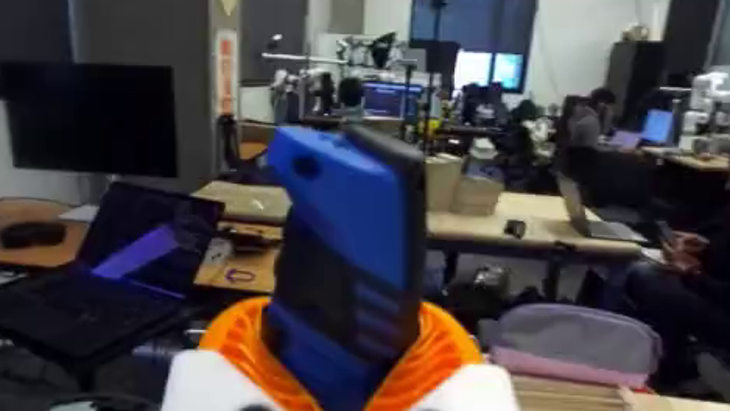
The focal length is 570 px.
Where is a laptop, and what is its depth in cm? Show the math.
Position in the image: (77, 312)
Edges: (18, 344), (213, 203)
Size in the image = √((213 − 18)² + (344 − 203)²) = 241 px
True size ≈ 41.0 cm
Distance from the camera = focal length × true size / size in the image = 570 × 41.0 / 241 = 97.0 cm
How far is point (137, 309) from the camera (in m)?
0.992
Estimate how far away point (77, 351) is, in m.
0.843
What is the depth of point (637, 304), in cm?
210.9
